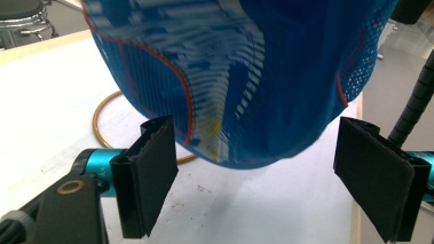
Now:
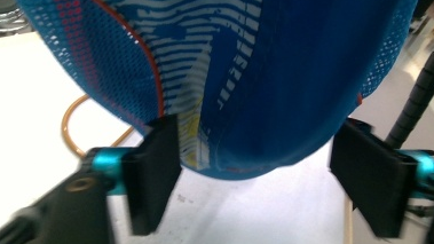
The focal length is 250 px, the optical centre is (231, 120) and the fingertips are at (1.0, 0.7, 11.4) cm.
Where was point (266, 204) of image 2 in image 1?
[277, 193]
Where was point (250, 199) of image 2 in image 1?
[263, 189]
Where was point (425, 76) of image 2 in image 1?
[426, 72]
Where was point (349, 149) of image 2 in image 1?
[355, 150]
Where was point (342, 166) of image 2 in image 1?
[347, 167]
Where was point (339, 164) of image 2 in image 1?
[344, 165]
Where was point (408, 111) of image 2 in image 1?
[411, 105]
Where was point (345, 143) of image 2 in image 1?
[350, 144]
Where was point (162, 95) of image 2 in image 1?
[191, 107]
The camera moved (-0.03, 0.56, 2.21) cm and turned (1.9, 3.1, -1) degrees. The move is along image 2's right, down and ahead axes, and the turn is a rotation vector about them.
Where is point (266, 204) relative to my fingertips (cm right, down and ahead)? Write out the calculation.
In image 1: (277, 193)
Lens distortion: small
Without the rotation = (277, 193) rotated by (-1.9, -3.1, 1) degrees = (262, 202)
Parallax in x = 262 - 266 = -4 px, too small to triangulate
Depth by eye ≈ 26.6 cm
Right of the camera = (x - centre x) × depth / focal length = (266 - 231) × 26.6 / 250 = 3.7 cm
Down from the camera = (y - centre y) × depth / focal length = (204 - 120) × 26.6 / 250 = 8.9 cm
From the fingertips = (right, down, depth) - fingertips = (3.7, 8.9, 26.6) - (1.0, 0.7, 11.4) = (2.7, 8.2, 15.2) cm
Between the fingers? no
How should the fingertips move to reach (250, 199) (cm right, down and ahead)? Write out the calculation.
In image 1: (263, 189)
Lens distortion: small
Without the rotation = (263, 189) rotated by (-1.9, -3.1, 1) degrees = (248, 198)
Parallax in x = 248 - 250 = -2 px, too small to triangulate
Depth by eye ≈ 26.5 cm
Right of the camera = (x - centre x) × depth / focal length = (250 - 231) × 26.5 / 250 = 2.0 cm
Down from the camera = (y - centre y) × depth / focal length = (199 - 120) × 26.5 / 250 = 8.4 cm
From the fingertips = (right, down, depth) - fingertips = (2.0, 8.4, 26.5) - (1.0, 0.7, 11.4) = (1.0, 7.7, 15.1) cm
Between the fingers? no
